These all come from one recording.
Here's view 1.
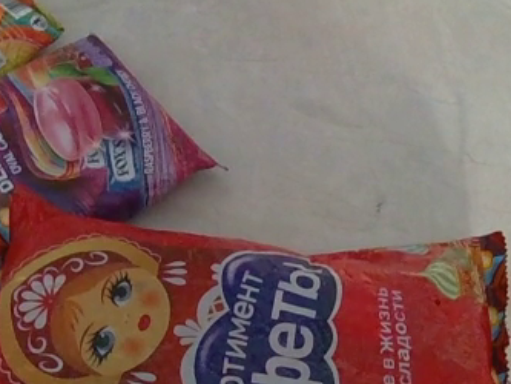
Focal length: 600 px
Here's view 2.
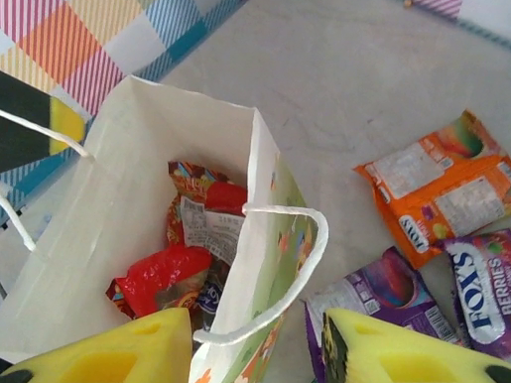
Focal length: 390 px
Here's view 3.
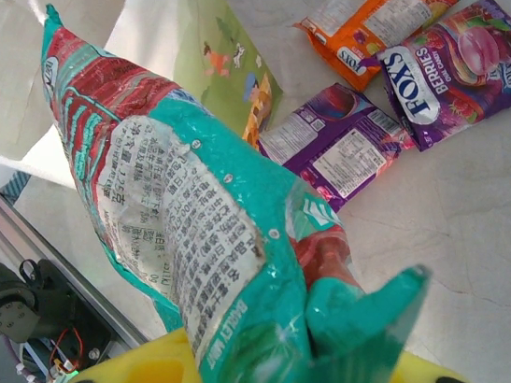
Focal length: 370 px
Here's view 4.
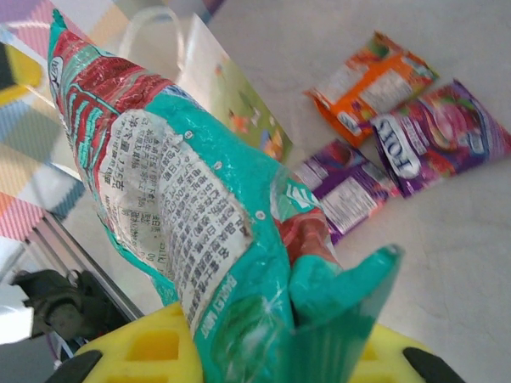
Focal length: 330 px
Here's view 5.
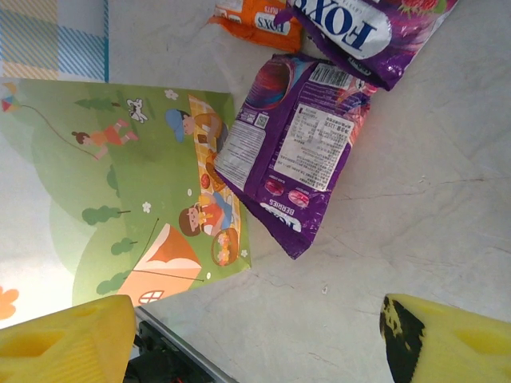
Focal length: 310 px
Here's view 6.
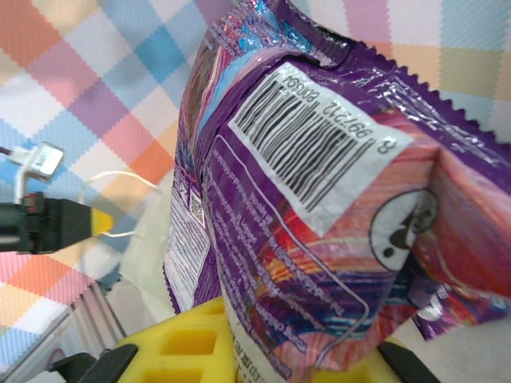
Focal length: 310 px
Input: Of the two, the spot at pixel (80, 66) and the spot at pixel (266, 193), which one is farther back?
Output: spot at pixel (80, 66)
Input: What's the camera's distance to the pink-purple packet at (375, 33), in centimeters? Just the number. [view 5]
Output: 22.2
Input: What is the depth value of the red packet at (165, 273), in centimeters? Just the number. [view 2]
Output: 35.0
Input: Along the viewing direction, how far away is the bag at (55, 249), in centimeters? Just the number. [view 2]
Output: 25.8
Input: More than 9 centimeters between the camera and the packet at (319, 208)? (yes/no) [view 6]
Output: No.
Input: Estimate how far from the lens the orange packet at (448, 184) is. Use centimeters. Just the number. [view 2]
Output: 43.4
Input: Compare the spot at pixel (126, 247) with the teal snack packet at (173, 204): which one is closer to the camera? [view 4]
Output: teal snack packet at (173, 204)
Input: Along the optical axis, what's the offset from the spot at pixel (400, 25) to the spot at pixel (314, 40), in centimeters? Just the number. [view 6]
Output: -45.9
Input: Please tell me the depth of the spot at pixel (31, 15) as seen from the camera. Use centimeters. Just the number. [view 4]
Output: 56.1
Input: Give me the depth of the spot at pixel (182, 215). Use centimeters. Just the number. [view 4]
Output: 6.8
